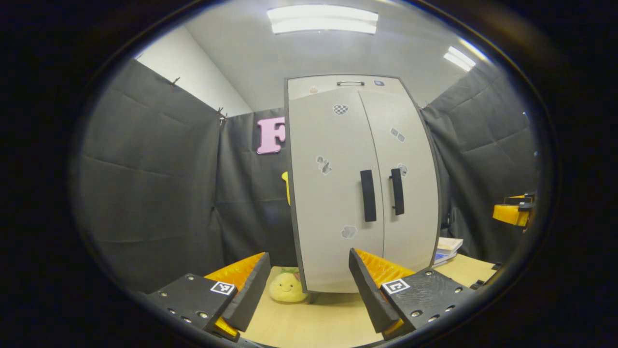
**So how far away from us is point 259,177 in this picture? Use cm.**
roughly 120.8 cm

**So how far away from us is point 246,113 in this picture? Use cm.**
roughly 135.4 cm

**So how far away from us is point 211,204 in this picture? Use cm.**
roughly 104.9 cm

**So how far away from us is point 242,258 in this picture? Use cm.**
roughly 101.7 cm

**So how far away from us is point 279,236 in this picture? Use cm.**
roughly 109.5 cm

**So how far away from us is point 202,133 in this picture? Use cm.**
roughly 105.4 cm

